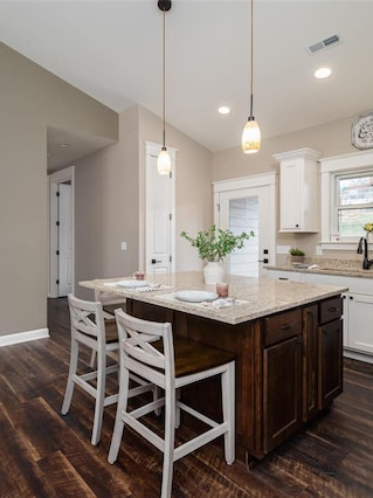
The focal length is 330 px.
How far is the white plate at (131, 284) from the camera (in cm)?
250.2
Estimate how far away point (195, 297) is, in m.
1.971
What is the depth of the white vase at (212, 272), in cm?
251.8
